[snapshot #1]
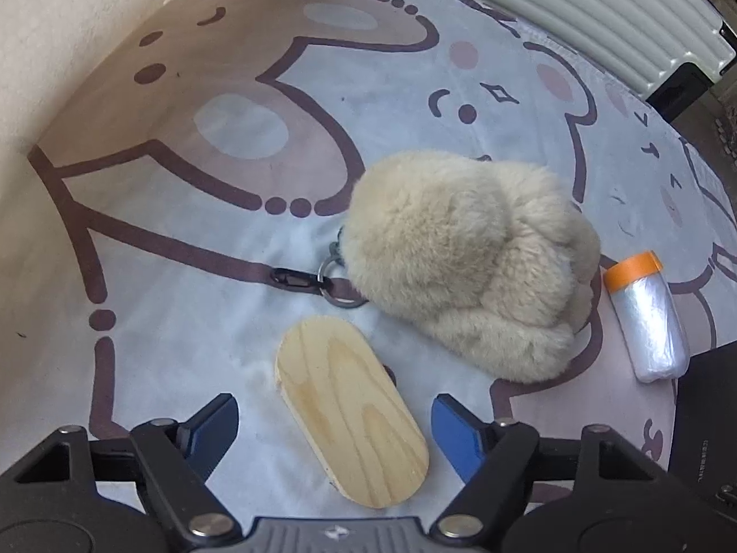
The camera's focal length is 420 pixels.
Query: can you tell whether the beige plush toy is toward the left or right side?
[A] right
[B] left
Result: [A]
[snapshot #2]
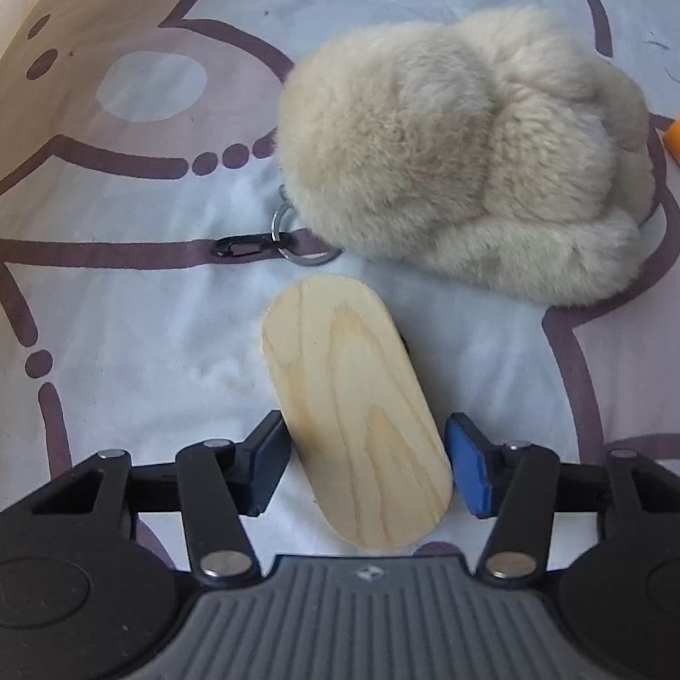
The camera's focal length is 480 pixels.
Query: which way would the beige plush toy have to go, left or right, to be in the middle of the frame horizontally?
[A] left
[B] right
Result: [A]
